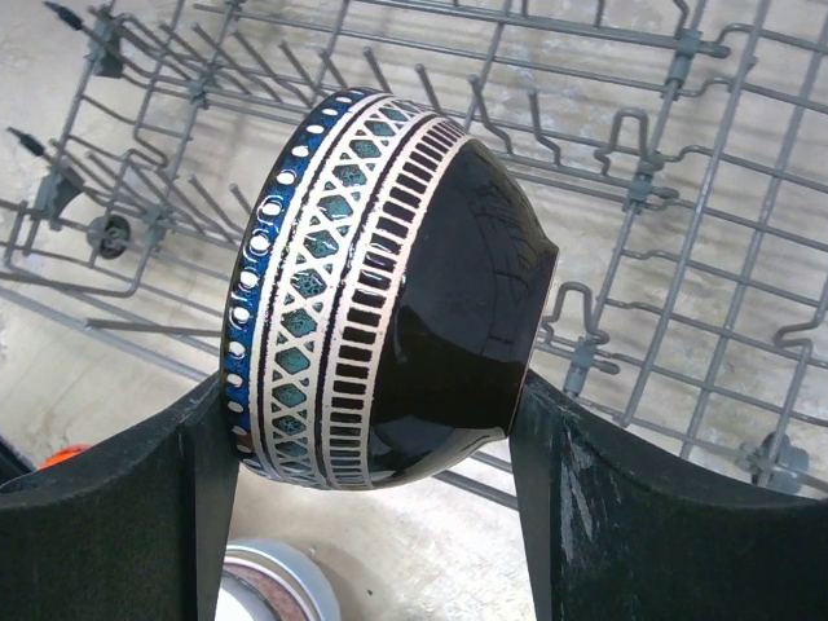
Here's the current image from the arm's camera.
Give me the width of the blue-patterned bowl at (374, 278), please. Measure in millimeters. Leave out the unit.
66
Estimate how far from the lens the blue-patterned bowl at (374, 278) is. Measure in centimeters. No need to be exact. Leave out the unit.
11
